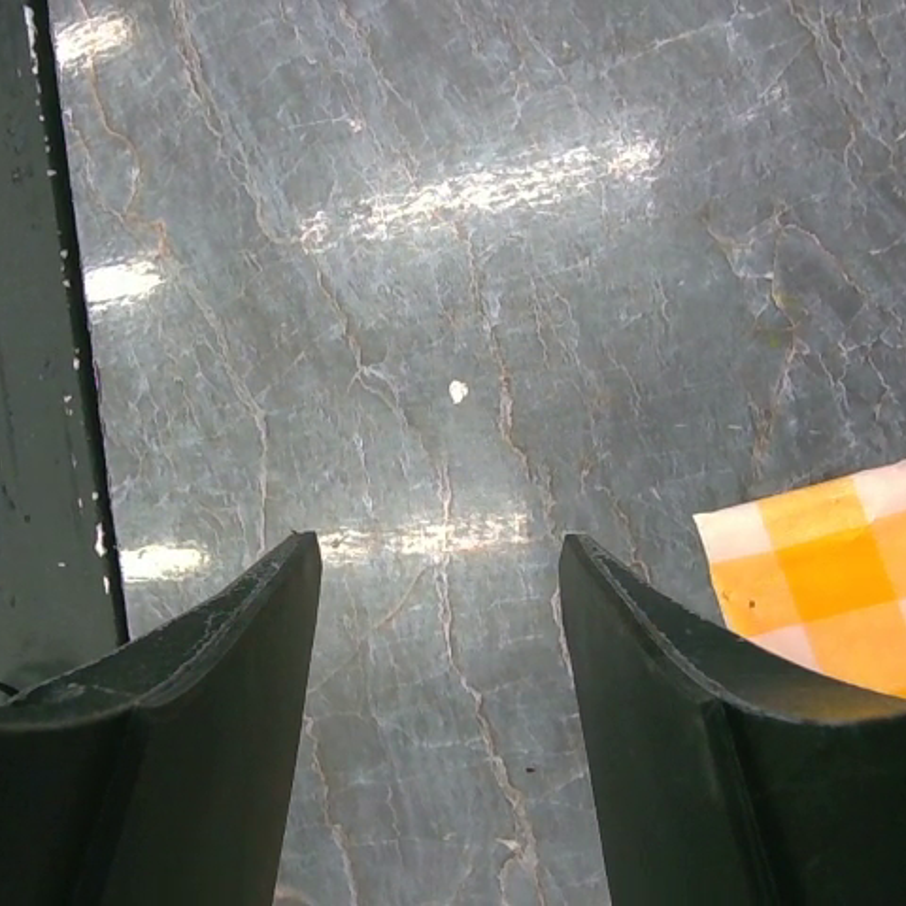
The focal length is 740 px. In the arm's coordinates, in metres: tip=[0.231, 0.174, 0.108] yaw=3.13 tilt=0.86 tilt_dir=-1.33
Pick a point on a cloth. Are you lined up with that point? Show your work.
Cloth: at (903, 580)
Spot straight below the gripper: (526, 504)
Error right in the picture ≈ 0.108 m
Error up in the picture ≈ -0.018 m
Picture right, in the arm's axes = (cos(yaw), sin(yaw)) = (cos(3.13), sin(3.13)) = (-1.000, 0.012)
Picture up, in the arm's axes = (-sin(yaw), cos(yaw)) = (-0.012, -1.000)
Move = error right × picture right + error up × picture up = 0.108 × (-1.000, 0.012) + (-0.018) × (-0.012, -1.000) = (-0.108, 0.019) m
Target = tip + move = (0.231, 0.174) + (-0.108, 0.019) = (0.123, 0.193) m
Length of the move = √((-0.108)² + 0.019²) = 0.110 m
Lined up (within 0.02 m)? 0.110 ≥ 0.02, so no
